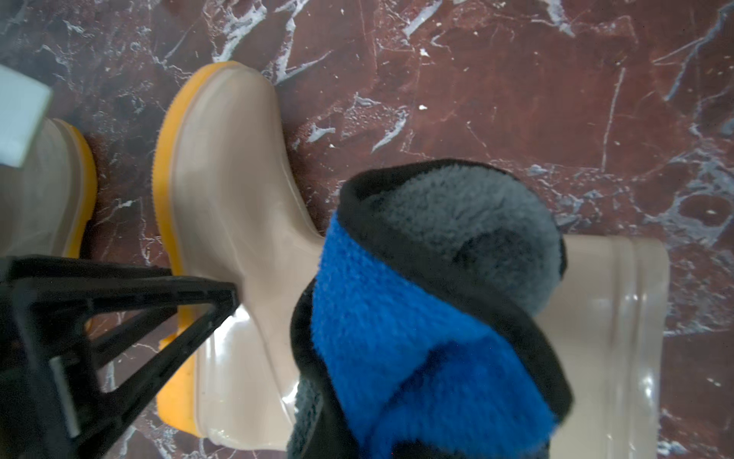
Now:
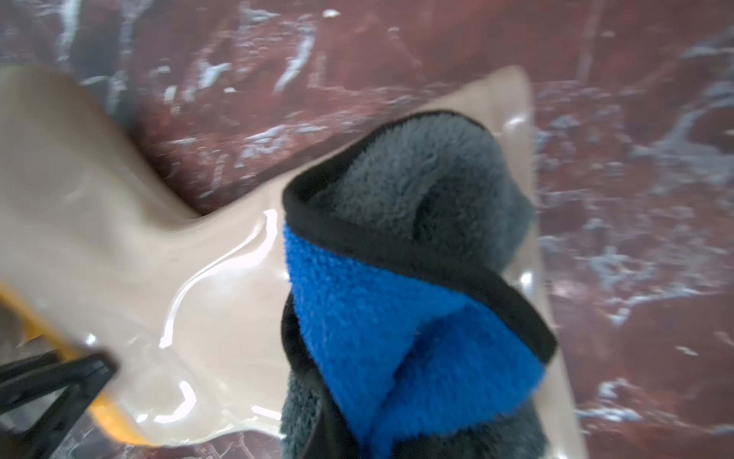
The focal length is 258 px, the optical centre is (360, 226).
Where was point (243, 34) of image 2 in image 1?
[351, 112]
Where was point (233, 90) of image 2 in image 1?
[333, 146]
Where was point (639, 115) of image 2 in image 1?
[645, 195]
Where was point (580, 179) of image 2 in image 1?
[608, 235]
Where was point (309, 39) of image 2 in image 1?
[402, 121]
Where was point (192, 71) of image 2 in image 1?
[304, 130]
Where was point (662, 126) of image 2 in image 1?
[662, 204]
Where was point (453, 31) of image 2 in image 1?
[511, 129]
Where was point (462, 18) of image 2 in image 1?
[517, 122]
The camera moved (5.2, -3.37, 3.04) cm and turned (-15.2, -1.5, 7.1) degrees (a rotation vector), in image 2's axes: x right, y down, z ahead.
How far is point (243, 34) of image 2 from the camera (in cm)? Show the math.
Same point in image 1: (351, 112)
Lens distortion: small, but non-square pixels can throw off triangulation
Estimated depth ~ 15.0 cm
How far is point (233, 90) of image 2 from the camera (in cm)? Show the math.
Same point in image 1: (333, 146)
Lens distortion: small, but non-square pixels can throw off triangulation
Estimated depth ~ 16.0 cm
